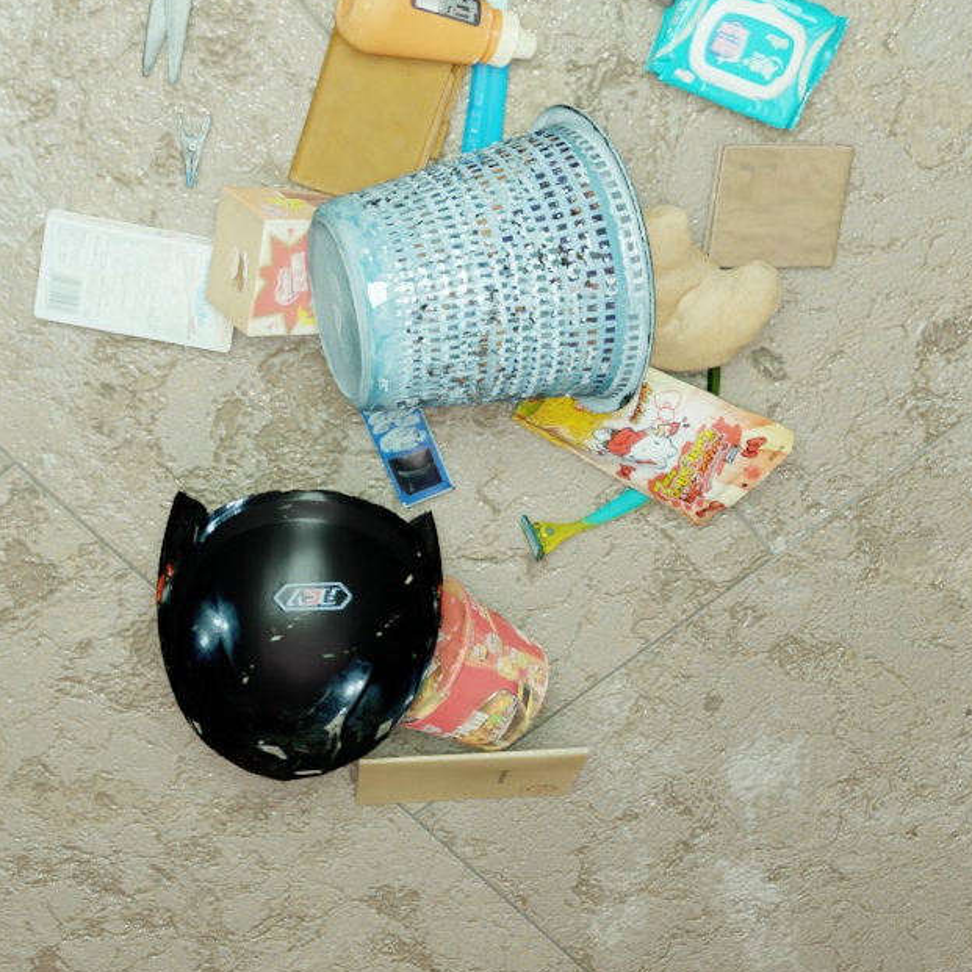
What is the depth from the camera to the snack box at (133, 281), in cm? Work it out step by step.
Edge pixels: (36, 288), (232, 326)
Physical size across the line of sight ≈ 15.8 cm
Apparent size = √((232 - 36)² + (326 - 288)²) = 200 px
Focal length ≈ 1440 px
Depth = focal length · physical size / apparent size = 1440 · 15.8 / 200 = 113.8 cm
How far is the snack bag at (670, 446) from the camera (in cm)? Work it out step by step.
Edge pixels: (529, 400), (725, 509)
Physical size across the line of sight ≈ 18.6 cm
Apparent size = √((725 - 529)² + (509 - 400)²) = 224 px
Depth = focal length · physical size / apparent size = 1440 · 18.6 / 224 = 119.6 cm
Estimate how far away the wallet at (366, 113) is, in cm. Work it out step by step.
Edge pixels: (380, 55), (338, 195)
Physical size across the line of sight ≈ 11.1 cm
Apparent size = √((380 - 338)² + (195 - 55)²) = 146 px
Depth = focal length · physical size / apparent size = 1440 · 11.1 / 146 = 109.5 cm
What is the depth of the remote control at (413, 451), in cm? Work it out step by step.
Edge pixels: (387, 410), (426, 499)
Physical size across the line of sight ≈ 8.2 cm
Apparent size = √((426 - 387)² + (499 - 410)²) = 97 px
Depth = focal length · physical size / apparent size = 1440 · 8.2 / 97 = 121.7 cm
